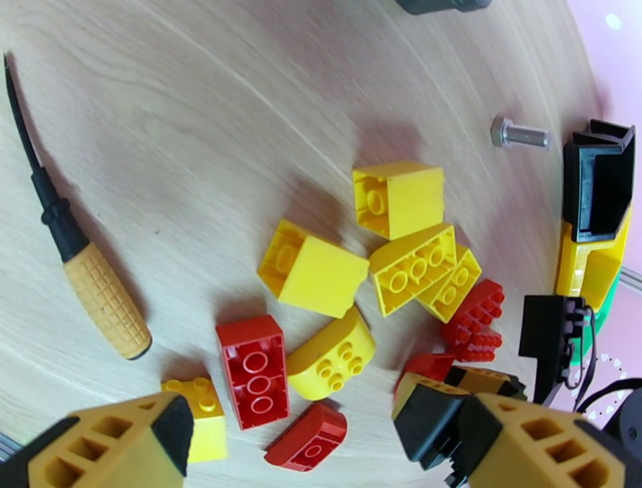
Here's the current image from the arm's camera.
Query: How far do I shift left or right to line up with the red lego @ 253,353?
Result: Should be 3.6 cm to the left.
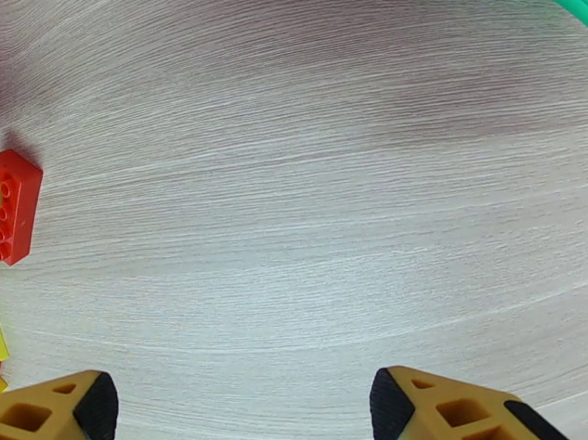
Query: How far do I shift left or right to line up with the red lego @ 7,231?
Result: Should be 13.6 cm to the left.
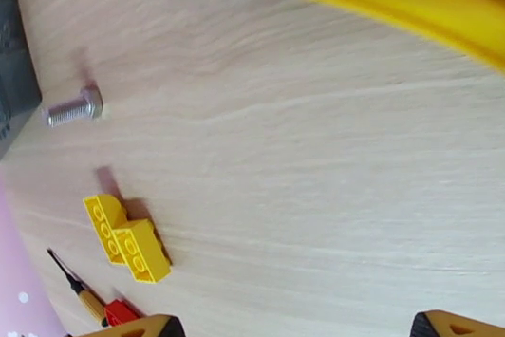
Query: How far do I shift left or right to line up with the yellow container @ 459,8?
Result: Should be 4.9 cm to the right.
